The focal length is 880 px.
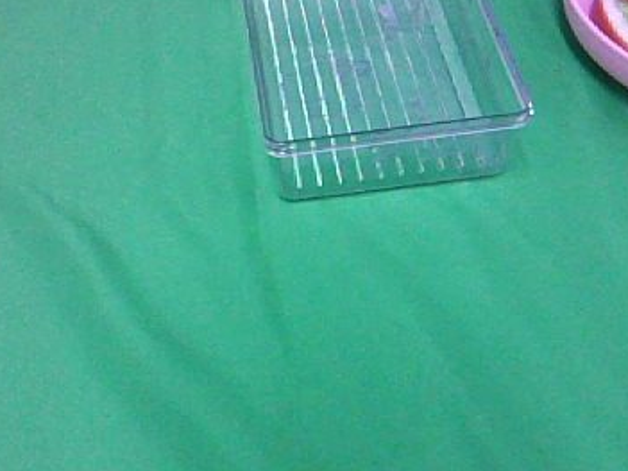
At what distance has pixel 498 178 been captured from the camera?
46.5cm

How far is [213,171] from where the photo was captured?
0.471 m

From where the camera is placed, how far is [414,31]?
534 mm

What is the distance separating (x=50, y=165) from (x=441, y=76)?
22.6 centimetres

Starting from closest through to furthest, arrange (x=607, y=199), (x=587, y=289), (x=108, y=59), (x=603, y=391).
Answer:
1. (x=603, y=391)
2. (x=587, y=289)
3. (x=607, y=199)
4. (x=108, y=59)

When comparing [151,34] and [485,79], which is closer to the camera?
[485,79]

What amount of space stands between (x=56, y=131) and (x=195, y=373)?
0.581 feet

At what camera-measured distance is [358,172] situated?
1.463 feet

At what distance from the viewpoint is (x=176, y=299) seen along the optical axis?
42.1 cm

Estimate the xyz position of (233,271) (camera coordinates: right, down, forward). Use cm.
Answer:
(-3.9, 1.7, 43.1)

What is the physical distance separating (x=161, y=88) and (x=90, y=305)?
149 millimetres

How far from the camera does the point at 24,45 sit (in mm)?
534

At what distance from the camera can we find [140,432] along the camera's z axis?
38.1cm

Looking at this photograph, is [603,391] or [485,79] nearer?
[603,391]

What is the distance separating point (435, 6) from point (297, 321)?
0.242 meters

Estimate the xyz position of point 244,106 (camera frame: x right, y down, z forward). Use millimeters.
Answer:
(-40, -74, 500)

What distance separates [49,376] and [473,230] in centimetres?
21.5

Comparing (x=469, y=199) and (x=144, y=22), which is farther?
(x=144, y=22)

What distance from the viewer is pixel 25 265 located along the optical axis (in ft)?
1.428

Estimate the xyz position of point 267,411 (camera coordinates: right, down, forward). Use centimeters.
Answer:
(-2.0, 7.6, 38.6)

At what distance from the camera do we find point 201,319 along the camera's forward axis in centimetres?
41.5

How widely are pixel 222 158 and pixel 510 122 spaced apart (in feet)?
0.502

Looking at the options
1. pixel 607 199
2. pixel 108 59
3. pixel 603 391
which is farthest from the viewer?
pixel 108 59
